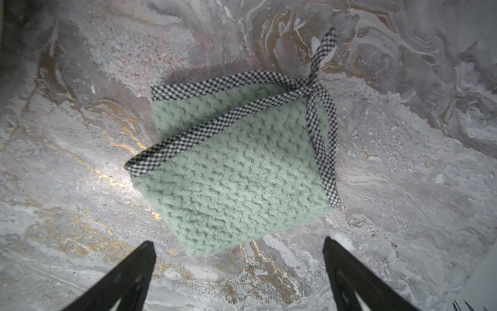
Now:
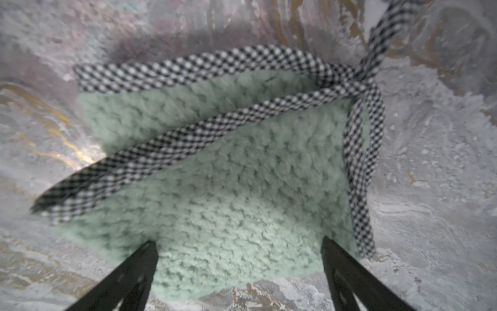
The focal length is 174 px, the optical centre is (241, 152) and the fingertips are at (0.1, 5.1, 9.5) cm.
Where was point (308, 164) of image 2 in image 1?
[286, 139]
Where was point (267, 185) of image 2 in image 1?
[262, 157]
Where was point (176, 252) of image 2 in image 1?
[202, 215]
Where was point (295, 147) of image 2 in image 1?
[277, 128]
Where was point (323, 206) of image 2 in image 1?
[301, 170]
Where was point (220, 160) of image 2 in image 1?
[232, 141]
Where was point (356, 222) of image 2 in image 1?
[323, 177]
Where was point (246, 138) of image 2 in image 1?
[247, 125]
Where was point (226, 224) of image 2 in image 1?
[236, 188]
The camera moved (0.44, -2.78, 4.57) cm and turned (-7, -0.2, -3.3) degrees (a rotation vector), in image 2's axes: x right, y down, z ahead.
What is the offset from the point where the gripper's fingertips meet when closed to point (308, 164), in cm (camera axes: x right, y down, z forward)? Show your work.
Match in image 1: (286, 139)
Lens distortion: small
With the camera's turn undone = (286, 139) rotated by (7, 0.2, 3.3) degrees = (289, 120)
Parallax in y = 120 − 164 = -44 px
Pixels from centre = 120 − 152 = -32 px
Depth = (focal length × move down − pixels from centre × move ahead) / parallax = (174 × (-2.78) − (-32) × 4.57) / (-44) = (-483.72 − (-146.24)) / (-44) = -337.48 / (-44) = 7.7 cm
Right of the camera = (x − centre x) × depth / focal length = (308 − 241) × 7.7 / 174 = 3.0 cm
Down from the camera = (y − centre y) × depth / focal length = (164 − 152) × 7.7 / 174 = 0.5 cm
From the fingertips = (right, down, depth) − fingertips = (3.0, 0.5, 7.7) − (0.1, 5.1, 9.5) = (2.9, -4.6, -1.8) cm
Is that point where the fingertips would close? no
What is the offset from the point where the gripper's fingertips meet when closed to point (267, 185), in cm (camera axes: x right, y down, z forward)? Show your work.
Match in image 1: (262, 157)
Lens distortion: small
With the camera's turn undone = (262, 157) rotated by (7, 0.2, 3.3) degrees = (263, 137)
Parallax in y = 137 − 185 = -48 px
Pixels from centre = 137 − 152 = -15 px
Depth = (focal length × move down − pixels from centre × move ahead) / parallax = (174 × (-2.78) − (-15) × 4.57) / (-48) = (-483.72 − (-68.55)) / (-48) = -415.17 / (-48) = 8.6 cm
Right of the camera = (x − centre x) × depth / focal length = (267 − 241) × 8.6 / 174 = 1.3 cm
Down from the camera = (y − centre y) × depth / focal length = (185 − 152) × 8.6 / 174 = 1.6 cm
From the fingertips = (right, down, depth) − fingertips = (1.3, 1.6, 8.6) − (0.1, 5.1, 9.5) = (1.2, -3.5, -0.9) cm
Is that point where the fingertips would close? no
